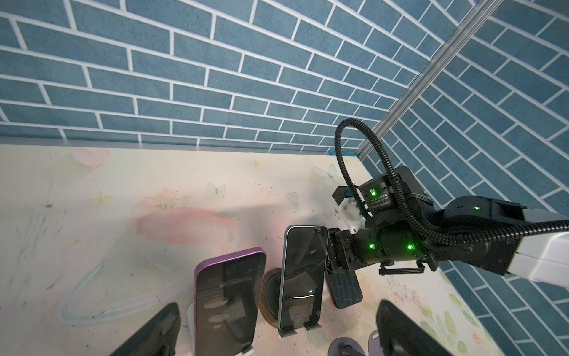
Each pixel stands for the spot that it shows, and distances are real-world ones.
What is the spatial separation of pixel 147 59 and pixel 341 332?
56.1 cm

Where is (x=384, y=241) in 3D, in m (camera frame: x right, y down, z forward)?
(0.150, 0.066, 0.280)

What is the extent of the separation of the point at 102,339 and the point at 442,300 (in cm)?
70.0

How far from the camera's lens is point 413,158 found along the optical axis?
2.161ft

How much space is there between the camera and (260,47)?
0.383m

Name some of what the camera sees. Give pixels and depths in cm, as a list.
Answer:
- brown disc stand [268, 296]: 33.4 cm

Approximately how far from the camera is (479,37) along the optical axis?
50.3 cm

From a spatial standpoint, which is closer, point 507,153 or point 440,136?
point 507,153

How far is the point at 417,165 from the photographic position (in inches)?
25.64

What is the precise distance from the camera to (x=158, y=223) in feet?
1.133

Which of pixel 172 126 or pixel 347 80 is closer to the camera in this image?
pixel 172 126

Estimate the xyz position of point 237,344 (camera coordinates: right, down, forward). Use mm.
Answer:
(-48, 173, 240)

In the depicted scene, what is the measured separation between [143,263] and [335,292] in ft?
1.125

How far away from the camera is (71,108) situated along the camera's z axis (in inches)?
13.85

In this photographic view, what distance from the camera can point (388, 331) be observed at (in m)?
0.081

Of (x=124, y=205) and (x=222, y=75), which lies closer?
(x=124, y=205)

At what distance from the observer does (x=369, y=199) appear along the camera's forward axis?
0.873ft

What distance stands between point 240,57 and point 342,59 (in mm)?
242
